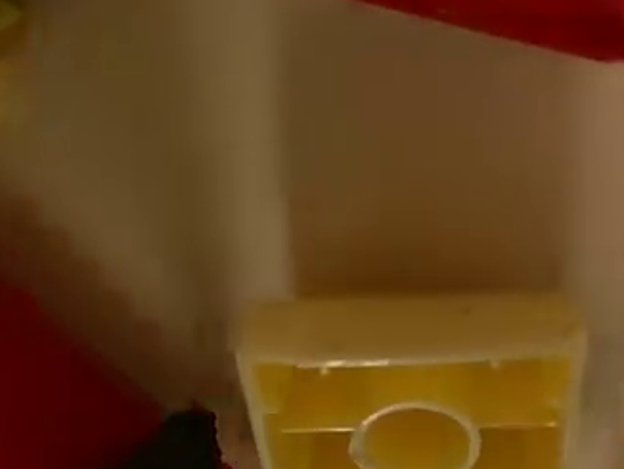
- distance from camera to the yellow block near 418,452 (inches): 3.7
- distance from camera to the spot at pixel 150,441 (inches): 3.4
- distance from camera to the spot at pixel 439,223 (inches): 3.5
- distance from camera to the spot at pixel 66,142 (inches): 3.6
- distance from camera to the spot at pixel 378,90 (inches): 3.2
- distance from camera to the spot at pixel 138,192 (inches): 3.7
